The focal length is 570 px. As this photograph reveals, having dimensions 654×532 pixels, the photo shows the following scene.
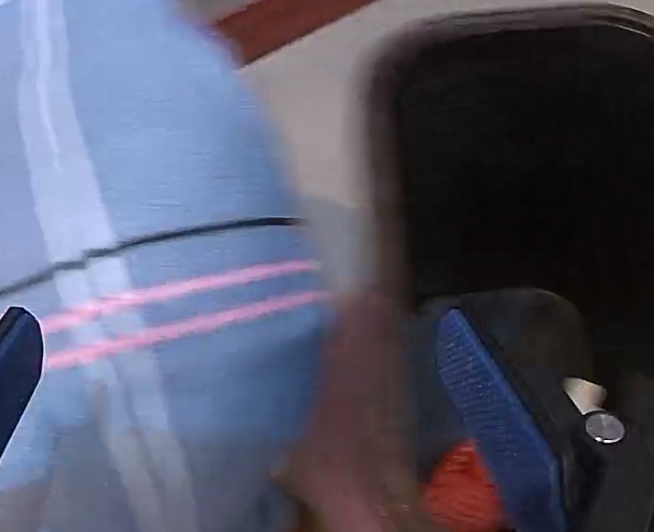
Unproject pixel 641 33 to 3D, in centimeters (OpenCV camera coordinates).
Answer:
(19.4, -12.7, 28.1)

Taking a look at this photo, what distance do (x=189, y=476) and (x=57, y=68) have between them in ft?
0.723

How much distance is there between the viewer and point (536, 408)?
0.286ft

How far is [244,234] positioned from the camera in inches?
8.73

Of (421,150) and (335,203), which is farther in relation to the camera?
(335,203)

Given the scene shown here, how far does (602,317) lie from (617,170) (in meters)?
0.133

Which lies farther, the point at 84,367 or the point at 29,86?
the point at 29,86

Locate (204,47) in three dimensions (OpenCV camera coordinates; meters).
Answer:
(-0.059, -0.106, 0.257)

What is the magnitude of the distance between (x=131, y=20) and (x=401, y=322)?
216mm

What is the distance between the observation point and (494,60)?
12.55 inches

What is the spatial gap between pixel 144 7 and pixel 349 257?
0.685 meters

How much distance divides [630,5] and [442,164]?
118.1 cm

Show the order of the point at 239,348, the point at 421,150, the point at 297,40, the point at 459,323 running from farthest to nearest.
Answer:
the point at 297,40 → the point at 421,150 → the point at 239,348 → the point at 459,323

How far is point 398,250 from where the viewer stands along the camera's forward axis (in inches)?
9.17

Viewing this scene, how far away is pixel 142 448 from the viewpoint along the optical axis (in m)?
0.168

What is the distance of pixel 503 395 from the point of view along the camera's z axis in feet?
0.305

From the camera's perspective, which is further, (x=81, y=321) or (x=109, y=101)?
(x=109, y=101)

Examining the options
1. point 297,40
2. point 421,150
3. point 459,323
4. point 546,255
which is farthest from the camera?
point 297,40

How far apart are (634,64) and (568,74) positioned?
1.75 inches

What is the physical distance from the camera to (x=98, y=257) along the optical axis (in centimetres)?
19.1

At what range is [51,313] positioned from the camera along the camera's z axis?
18.0 cm

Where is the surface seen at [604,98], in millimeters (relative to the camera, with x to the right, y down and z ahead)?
(183, -99, 324)

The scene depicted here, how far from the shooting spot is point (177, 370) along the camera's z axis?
18.2 cm
